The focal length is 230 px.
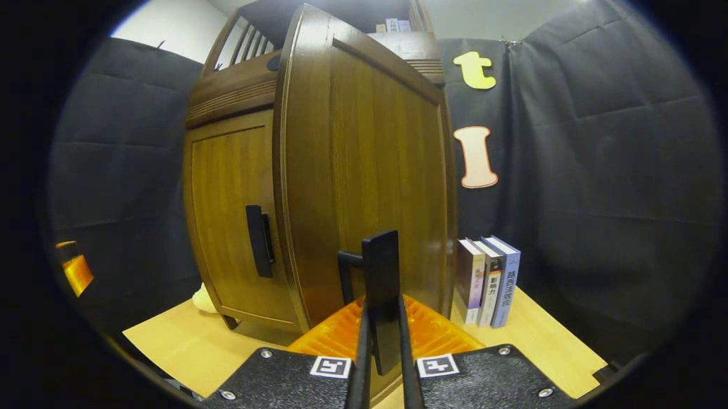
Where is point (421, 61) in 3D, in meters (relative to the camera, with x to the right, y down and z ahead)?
(0.094, -0.281, 0.312)

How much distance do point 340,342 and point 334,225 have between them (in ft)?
0.296

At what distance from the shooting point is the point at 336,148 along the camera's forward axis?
15.7 centimetres

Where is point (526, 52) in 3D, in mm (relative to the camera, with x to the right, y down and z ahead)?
(772, -845, 649)

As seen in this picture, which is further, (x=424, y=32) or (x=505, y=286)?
(x=505, y=286)

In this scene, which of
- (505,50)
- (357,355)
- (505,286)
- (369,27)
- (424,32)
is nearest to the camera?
(357,355)

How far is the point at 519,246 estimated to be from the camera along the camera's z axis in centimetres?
83.9

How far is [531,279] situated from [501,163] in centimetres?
62.1

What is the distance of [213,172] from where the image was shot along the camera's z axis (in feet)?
1.266

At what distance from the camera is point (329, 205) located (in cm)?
15.5

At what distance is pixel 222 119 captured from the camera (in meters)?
0.371

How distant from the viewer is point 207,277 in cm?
42.4

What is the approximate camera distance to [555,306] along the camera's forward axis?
1.786ft

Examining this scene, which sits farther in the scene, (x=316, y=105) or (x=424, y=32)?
(x=424, y=32)

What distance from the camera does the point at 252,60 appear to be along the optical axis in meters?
0.350

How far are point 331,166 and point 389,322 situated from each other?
0.123m

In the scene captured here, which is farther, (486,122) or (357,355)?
(486,122)

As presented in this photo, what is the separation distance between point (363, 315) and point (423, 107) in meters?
0.282

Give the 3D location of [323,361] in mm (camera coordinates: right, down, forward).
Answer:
(-17, 66, 65)

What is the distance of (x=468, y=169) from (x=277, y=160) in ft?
3.312

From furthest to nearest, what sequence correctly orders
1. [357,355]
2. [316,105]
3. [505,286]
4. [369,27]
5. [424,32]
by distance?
[369,27], [505,286], [424,32], [316,105], [357,355]

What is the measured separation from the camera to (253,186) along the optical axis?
37.6cm
